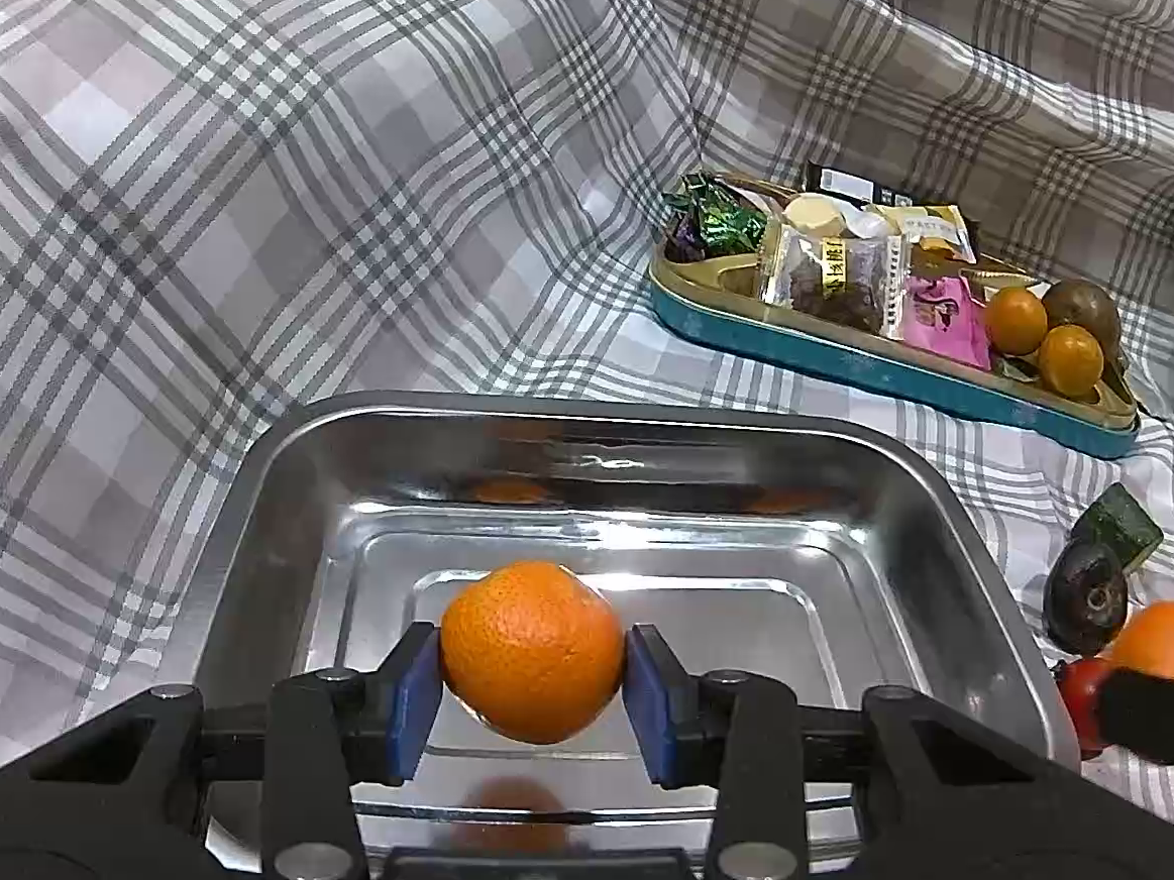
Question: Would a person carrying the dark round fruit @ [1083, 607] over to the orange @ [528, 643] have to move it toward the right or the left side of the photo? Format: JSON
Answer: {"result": "left"}

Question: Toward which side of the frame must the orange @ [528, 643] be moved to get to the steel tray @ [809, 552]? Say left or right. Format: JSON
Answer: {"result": "right"}

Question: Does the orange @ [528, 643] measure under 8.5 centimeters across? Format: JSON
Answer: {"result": true}

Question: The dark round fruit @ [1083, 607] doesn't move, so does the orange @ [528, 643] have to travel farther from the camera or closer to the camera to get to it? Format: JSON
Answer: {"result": "farther"}

